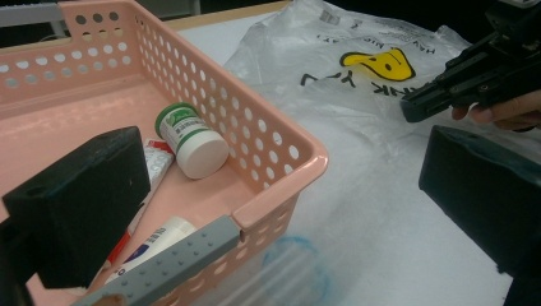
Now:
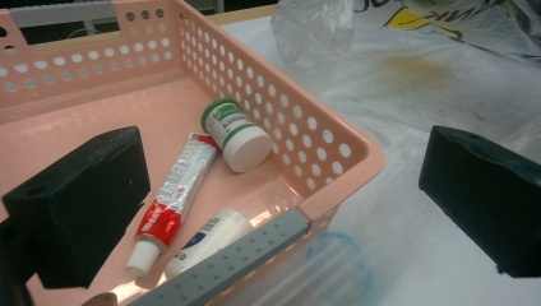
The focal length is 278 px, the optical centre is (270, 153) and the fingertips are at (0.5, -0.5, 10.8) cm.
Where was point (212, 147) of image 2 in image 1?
[168, 153]
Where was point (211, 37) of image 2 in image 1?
[165, 40]
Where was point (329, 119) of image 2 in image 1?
[277, 120]
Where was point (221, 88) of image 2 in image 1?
[179, 92]
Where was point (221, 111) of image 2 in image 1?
[174, 116]
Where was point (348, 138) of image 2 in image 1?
[295, 139]
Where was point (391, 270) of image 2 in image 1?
[349, 273]
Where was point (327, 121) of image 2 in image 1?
[275, 123]
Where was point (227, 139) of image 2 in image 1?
[180, 145]
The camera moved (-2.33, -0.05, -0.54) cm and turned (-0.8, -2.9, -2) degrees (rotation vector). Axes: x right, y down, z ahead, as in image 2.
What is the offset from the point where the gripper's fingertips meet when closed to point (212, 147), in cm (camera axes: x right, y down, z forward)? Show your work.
Match in image 1: (168, 153)
Lens distortion: small
Without the rotation = (168, 153) rotated by (0.8, 2.9, 2) degrees = (184, 146)
Shift in x = 184 − 212 = -28 px
Pixels from centre = 184 − 270 = -86 px
Depth = (focal length × move right − pixels from centre × move ahead) ÷ shift = (278 × (-2.33) − (-86) × (-0.54)) ÷ (-28) = (-647.74 − 46.44) ÷ (-28) = -694.18 ÷ (-28) = 24.8 cm
Right of the camera = (x − centre x) × depth ÷ focal length = (212 − 270) × 24.8 ÷ 278 = -5.2 cm
Down from the camera = (y − centre y) × depth ÷ focal length = (147 − 153) × 24.8 ÷ 278 = -0.5 cm
Offset = (right, down, depth) − fingertips = (-5.2, -0.5, 24.8) − (0.5, -0.5, 10.8) = (-5.7, 0.0, 14.0) cm
Between the fingers? no
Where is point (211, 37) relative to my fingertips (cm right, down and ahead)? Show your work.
Match in image 1: (165, 40)
Lens distortion: small
Without the rotation = (165, 40) rotated by (0.8, 2.9, 2) degrees = (184, 34)
Shift in x = 184 − 211 = -27 px
Pixels from centre = 184 − 270 = -86 px
Depth = (focal length × move right − pixels from centre × move ahead) ÷ shift = (278 × (-2.33) − (-86) × (-0.54)) ÷ (-27) = (-647.74 − 46.44) ÷ (-27) = -694.18 ÷ (-27) = 25.7 cm
Right of the camera ≈ -5.6 cm
Down from the camera ≈ -10.8 cm
Offset = (right, down, depth) − fingertips = (-5.6, -10.8, 25.7) − (0.5, -0.5, 10.8) = (-6.1, -10.3, 14.9) cm
Between the fingers? no
